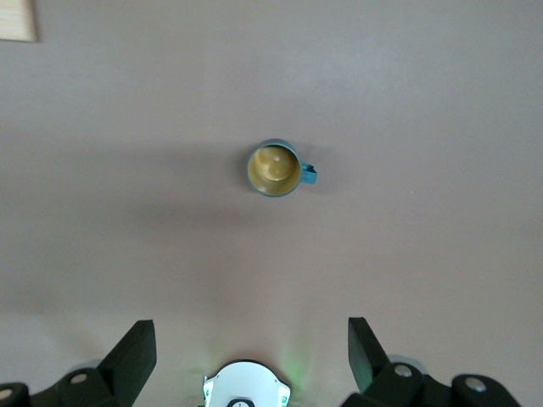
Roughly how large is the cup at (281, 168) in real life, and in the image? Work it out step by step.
Real size ≈ 9.1 cm
Edges: (258, 192), (297, 153)
Apparent size = √((297 - 258)² + (192 - 153)²) = 55 px
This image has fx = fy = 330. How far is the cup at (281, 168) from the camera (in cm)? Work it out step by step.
Distance = focal length · real size / apparent size = 330 · 9.1 / 55 = 54.6 cm
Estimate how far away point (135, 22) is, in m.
0.520
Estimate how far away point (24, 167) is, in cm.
60.0
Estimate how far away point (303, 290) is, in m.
0.644
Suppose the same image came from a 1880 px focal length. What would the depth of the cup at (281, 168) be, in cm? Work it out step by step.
Distance = focal length · real size / apparent size = 1880 · 9.1 / 55 = 311.1 cm
